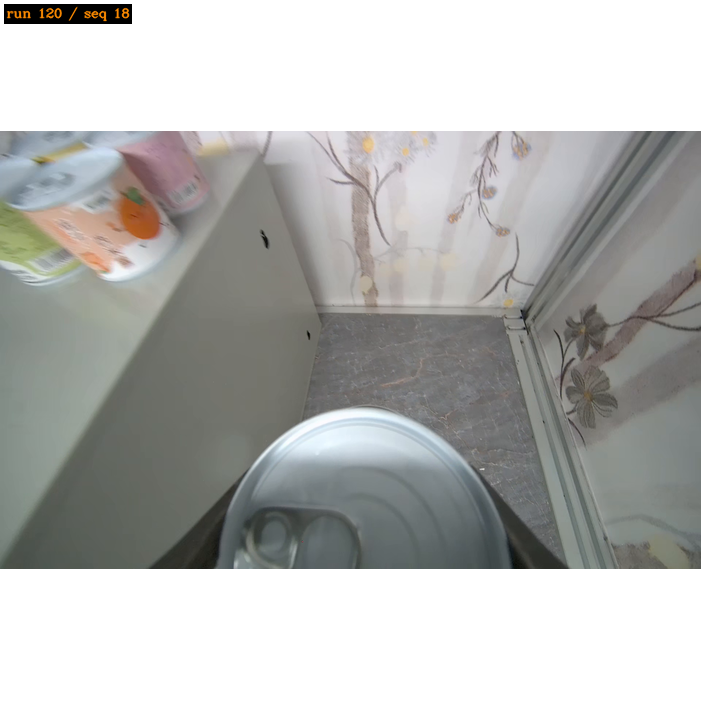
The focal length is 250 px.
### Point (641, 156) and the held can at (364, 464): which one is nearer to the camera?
held can at (364, 464)

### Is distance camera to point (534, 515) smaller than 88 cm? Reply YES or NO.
YES.

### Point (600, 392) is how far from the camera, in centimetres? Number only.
41.1

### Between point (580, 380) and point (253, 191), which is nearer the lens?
point (253, 191)

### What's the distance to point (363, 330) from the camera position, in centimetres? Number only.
58.9

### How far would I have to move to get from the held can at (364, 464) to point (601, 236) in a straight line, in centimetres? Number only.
55.3

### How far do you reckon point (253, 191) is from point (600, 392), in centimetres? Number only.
59.7

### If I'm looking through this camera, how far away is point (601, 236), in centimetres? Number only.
40.7

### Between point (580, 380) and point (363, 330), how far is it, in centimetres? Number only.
42.9

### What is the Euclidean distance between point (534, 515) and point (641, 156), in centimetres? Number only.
50.2

